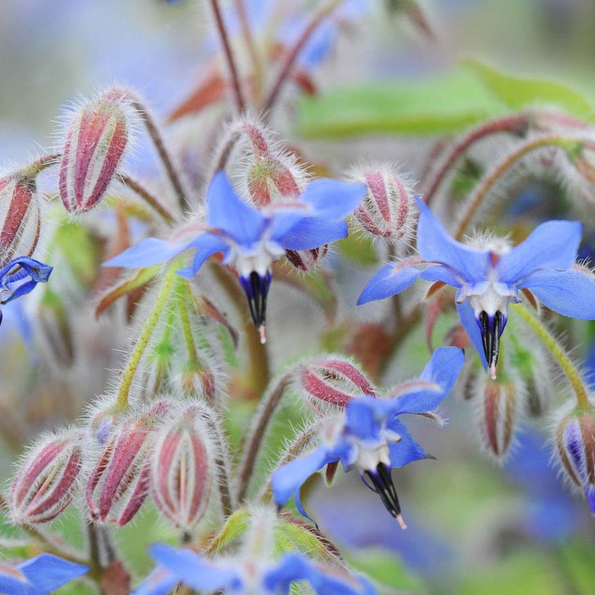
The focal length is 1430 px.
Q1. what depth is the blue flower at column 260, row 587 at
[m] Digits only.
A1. 0.128

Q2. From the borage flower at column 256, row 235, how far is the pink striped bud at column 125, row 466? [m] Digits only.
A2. 0.027

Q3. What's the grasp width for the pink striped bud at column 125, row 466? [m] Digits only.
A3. 0.005

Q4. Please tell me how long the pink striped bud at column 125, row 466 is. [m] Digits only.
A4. 0.013

